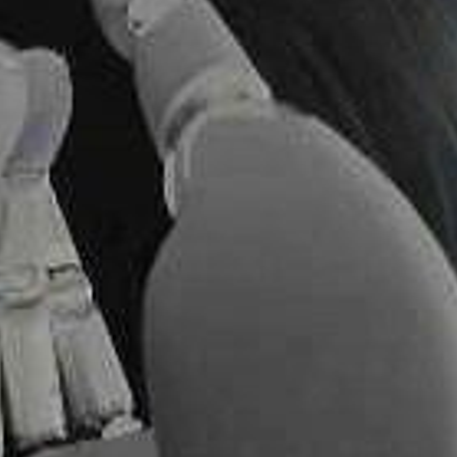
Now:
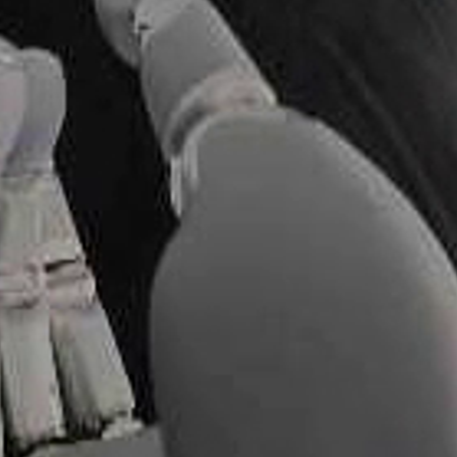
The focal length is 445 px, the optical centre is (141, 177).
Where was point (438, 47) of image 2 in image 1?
[411, 54]
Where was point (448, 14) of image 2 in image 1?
[423, 23]
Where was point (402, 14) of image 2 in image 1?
[376, 18]
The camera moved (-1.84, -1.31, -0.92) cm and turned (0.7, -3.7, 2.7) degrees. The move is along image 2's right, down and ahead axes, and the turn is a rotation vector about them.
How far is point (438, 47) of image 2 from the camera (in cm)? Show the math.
Match in image 1: (411, 54)
Lens distortion: too large to triangulate
Depth ≈ 131.8 cm
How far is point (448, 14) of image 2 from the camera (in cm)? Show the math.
Match in image 1: (423, 23)
Lens distortion: too large to triangulate
Depth ≈ 144.7 cm
